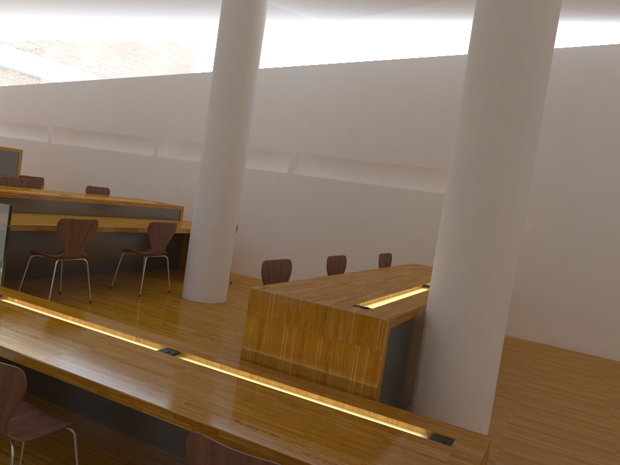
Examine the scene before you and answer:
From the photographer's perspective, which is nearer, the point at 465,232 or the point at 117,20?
the point at 465,232

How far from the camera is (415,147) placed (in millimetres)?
6233

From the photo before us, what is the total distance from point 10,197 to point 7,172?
3.43 meters

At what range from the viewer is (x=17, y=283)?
487 cm

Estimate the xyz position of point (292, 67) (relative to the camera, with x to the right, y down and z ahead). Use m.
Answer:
(-0.22, -2.06, 6.93)

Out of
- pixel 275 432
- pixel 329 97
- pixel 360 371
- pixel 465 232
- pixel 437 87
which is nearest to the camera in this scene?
pixel 275 432

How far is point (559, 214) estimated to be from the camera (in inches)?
220

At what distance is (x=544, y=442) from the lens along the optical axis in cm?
298

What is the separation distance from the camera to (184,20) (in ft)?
24.7

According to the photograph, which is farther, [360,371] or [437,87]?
[437,87]

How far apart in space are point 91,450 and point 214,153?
114 inches

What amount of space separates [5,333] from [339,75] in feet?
16.2

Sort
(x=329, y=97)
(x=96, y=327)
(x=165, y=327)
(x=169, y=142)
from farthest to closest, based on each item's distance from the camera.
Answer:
(x=169, y=142)
(x=329, y=97)
(x=165, y=327)
(x=96, y=327)

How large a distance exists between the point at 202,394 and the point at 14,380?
71 centimetres

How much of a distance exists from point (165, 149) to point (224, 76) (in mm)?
3184

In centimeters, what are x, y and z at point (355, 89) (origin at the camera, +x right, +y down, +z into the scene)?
(54, -169, 656)

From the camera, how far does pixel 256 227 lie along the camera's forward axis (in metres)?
7.13

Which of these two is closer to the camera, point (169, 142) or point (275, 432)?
point (275, 432)

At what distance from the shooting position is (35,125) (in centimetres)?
915

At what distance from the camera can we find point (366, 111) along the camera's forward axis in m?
6.49

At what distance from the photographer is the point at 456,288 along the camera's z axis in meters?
2.84

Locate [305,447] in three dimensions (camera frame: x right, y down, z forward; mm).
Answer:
(-14, 766, 1974)

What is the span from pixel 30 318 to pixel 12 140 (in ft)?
24.0
